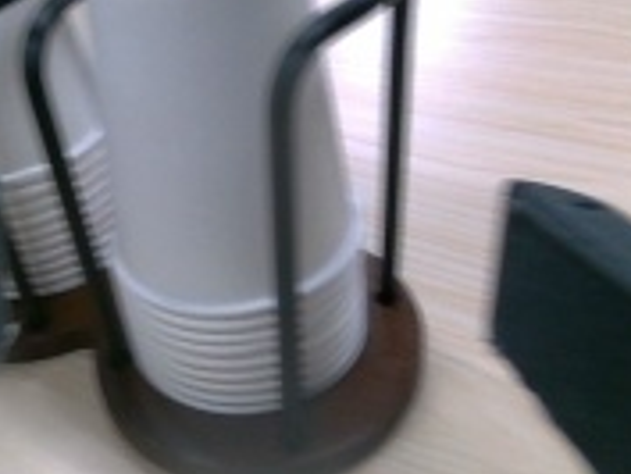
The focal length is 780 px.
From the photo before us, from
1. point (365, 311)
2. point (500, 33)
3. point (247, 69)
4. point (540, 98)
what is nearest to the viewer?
point (247, 69)

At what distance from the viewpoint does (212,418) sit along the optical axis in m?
0.23

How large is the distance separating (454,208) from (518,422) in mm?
104

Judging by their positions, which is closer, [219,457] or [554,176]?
[219,457]

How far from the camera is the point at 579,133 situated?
366 mm

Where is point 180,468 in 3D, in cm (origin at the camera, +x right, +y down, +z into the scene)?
(-4.0, 6.7, 22.5)

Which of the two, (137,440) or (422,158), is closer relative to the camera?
(137,440)

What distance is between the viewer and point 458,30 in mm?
456

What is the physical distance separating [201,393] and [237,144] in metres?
0.08

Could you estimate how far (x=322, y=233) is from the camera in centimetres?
21.1

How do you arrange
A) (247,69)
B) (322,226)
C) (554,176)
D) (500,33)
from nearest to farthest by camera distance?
(247,69) → (322,226) → (554,176) → (500,33)

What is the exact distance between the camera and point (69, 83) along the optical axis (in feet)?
0.81

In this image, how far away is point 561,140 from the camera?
36.1cm

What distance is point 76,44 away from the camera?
9.83 inches

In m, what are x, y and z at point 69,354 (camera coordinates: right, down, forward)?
(-0.087, 0.042, 0.268)

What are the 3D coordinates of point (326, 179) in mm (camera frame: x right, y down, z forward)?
(2, -15, 206)

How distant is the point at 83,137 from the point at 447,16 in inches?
11.12

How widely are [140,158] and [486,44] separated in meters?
0.30

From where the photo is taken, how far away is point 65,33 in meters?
0.24

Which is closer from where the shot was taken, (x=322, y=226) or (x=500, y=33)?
(x=322, y=226)

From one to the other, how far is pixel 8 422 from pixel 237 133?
5.34 inches

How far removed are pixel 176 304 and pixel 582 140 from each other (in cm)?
22.4

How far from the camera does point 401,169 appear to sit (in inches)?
9.47
